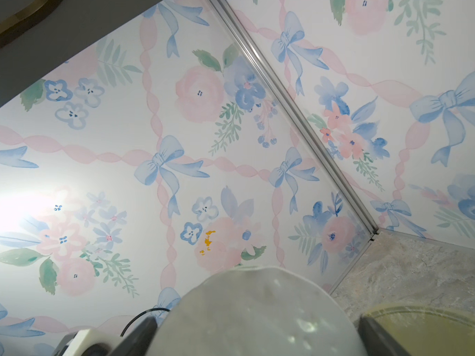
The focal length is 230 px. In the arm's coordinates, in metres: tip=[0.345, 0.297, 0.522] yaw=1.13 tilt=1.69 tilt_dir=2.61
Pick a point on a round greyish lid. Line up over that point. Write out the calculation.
Round greyish lid: at (252, 343)
Spot straight below the gripper: (265, 330)
Gap right in the image ≈ 0.005 m, ignoring height (the point only appears left of the landing spot because of the viewpoint)
Gap up in the image ≈ -0.017 m
Image right, in the arm's axes = (cos(yaw), sin(yaw)) = (cos(1.13), sin(1.13)) = (0.427, 0.904)
Image up, in the arm's axes = (-sin(yaw), cos(yaw)) = (-0.904, 0.427)
Move = gap right × image right + gap up × image up = 0.005 × (0.427, 0.904) + (-0.017) × (-0.904, 0.427) = (0.018, -0.003) m
Target = tip + move = (0.345, 0.297) + (0.018, -0.003) = (0.363, 0.294) m
Distance to move = √(0.018² + (-0.003)²) = 0.018 m
Lined up already (within 0.02 m)? 0.018 < 0.02, so yes
